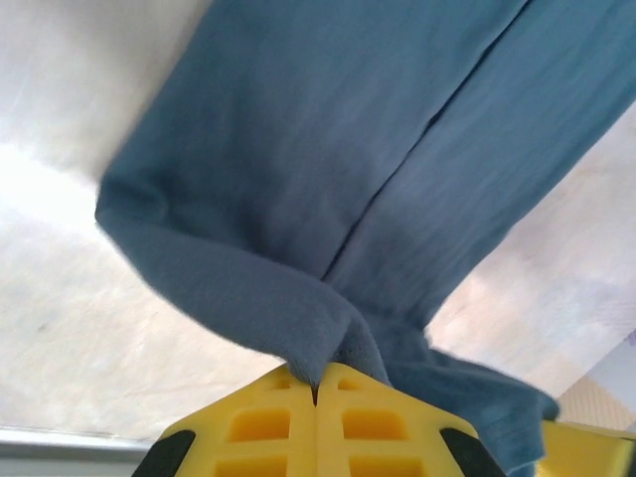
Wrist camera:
How far is the surface at <78, 320> from me, looking through this camera? Reply in plain English.
Answer:
I'd estimate 15 cm.
which is nearer, the surface at <105, 93> or the surface at <276, 238>
Reply in plain English.
Answer:
The nearer one is the surface at <105, 93>.
Compute the depth of the surface at <334, 36> in camera coordinates. Reply in plain English.
Answer:
Close to 13 cm.
What depth would a depth sensor at the camera report for the surface at <38, 443>? Reply in plain English.
Answer:
The depth is 18 cm.
Find the distance between the surface at <139, 298> and the camera. Reply in plain English.
Answer:
I'd say 16 cm.
Determine the distance from the surface at <334, 36> to the surface at <139, 298>. Reply in plain English.
Answer:
Roughly 13 cm.
